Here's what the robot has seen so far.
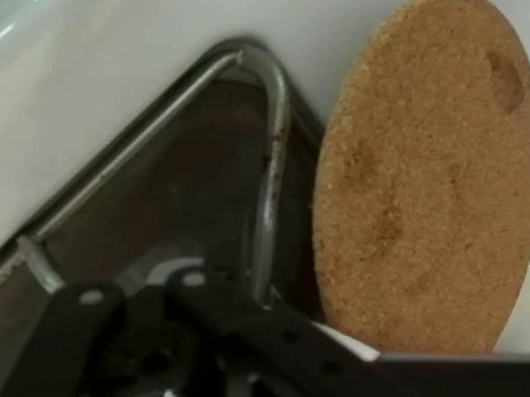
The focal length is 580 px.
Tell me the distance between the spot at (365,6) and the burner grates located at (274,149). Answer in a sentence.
It comes to 8.5cm.
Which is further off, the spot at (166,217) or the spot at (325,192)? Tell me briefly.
Probably the spot at (166,217).
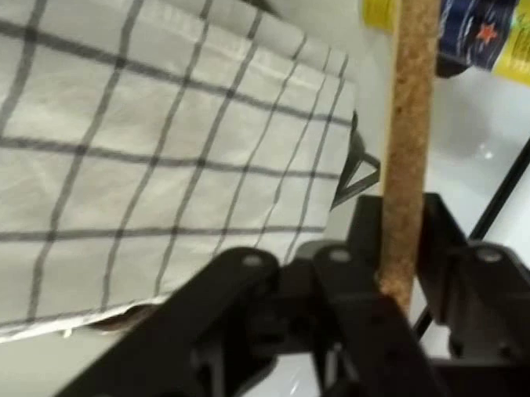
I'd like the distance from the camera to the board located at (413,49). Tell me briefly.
14.2cm from the camera.
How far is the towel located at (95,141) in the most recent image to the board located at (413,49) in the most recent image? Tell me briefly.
Looks like 13.6cm.
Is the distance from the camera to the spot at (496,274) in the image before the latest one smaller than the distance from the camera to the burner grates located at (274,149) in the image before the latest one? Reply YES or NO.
NO
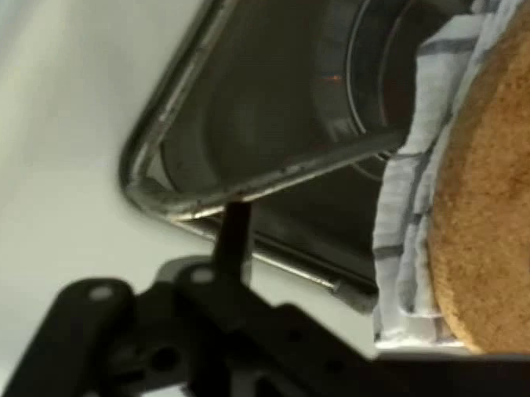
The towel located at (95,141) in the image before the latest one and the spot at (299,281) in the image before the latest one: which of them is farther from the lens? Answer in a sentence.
That would be the towel located at (95,141) in the image before the latest one.
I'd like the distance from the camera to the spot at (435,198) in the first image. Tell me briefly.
Somewhere near 23.8cm.
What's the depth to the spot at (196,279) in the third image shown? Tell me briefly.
Close to 11.8cm.
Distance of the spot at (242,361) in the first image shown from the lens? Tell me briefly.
9.3cm or so.
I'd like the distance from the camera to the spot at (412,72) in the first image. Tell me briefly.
21.7cm.
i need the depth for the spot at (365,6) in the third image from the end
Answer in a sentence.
The camera is 23.6cm from the spot at (365,6) in the third image from the end.
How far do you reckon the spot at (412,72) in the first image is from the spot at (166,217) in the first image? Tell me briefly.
Straight line: 11.1cm.
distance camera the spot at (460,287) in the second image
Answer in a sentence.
The spot at (460,287) in the second image sits about 12.0cm away.
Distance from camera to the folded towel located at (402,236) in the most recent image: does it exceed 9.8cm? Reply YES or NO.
YES
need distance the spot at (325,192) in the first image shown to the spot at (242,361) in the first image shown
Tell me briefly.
~10.6cm
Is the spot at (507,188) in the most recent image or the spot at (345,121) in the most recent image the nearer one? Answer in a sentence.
The spot at (507,188) in the most recent image is closest.
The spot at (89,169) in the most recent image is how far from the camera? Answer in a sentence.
It's 17.9cm away.
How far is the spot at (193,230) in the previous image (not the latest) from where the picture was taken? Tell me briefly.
Roughly 30.2cm from the viewpoint.
